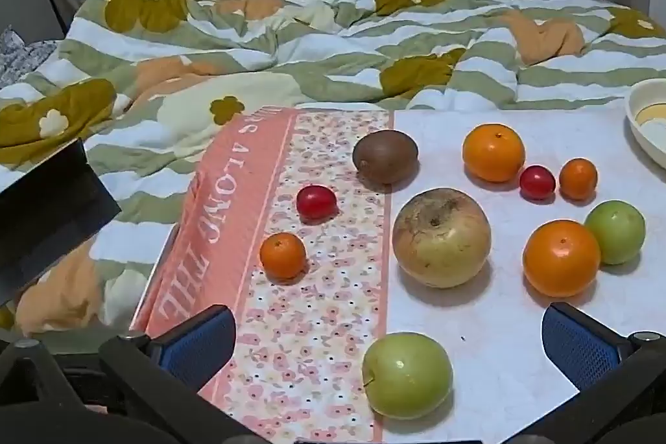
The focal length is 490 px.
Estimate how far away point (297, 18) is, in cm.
117.8
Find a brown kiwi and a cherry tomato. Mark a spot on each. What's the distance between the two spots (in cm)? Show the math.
Brown kiwi: pixel (386, 155), depth ≈ 43.3 cm
Cherry tomato: pixel (314, 201), depth ≈ 41.1 cm
Difference in the image plane ≈ 7.4 cm
Depth difference = 43.3 - 41.1 = 2.2 cm
Distance = √(difference in the image plane² + depth difference²) = √(7.4² + 2.2²) = 7.7 cm
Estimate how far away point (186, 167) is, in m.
0.801
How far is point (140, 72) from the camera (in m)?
0.955
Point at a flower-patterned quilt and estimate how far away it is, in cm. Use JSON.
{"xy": [152, 70], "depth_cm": 96.1}
